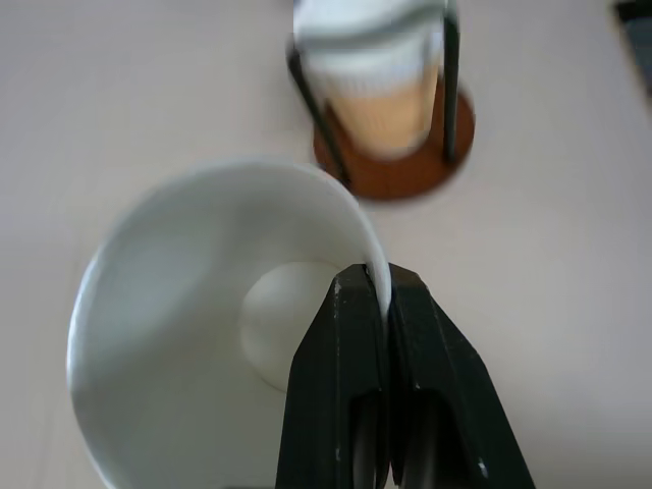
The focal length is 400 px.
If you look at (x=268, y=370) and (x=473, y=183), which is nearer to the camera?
(x=268, y=370)

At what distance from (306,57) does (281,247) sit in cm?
9.5

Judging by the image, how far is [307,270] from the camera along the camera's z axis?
0.142 m

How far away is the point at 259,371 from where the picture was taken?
0.458ft

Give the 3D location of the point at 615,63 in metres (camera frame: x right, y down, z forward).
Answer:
(0.183, -0.116, 0.252)

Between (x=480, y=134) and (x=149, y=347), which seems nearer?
(x=149, y=347)

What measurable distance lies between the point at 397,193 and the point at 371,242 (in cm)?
17.8

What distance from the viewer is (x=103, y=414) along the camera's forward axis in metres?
0.083

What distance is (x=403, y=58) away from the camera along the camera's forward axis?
170 mm

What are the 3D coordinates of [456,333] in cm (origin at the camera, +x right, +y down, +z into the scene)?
(2.2, 1.5, 6.7)

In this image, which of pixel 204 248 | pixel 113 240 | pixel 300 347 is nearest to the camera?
pixel 300 347

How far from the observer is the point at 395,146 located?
0.802 ft

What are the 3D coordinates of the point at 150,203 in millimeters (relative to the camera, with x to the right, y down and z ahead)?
(-39, -10, 89)

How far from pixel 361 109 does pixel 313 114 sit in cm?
2.5

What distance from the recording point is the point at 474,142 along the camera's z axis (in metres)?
0.257

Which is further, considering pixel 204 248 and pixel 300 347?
pixel 204 248

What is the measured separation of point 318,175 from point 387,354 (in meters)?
0.036

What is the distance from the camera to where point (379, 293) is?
2.93 inches

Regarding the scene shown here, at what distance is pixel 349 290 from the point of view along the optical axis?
0.074m

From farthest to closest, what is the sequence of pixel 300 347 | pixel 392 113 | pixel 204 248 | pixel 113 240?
1. pixel 392 113
2. pixel 204 248
3. pixel 113 240
4. pixel 300 347

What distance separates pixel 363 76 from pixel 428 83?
0.125ft

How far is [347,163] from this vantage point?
0.873 feet
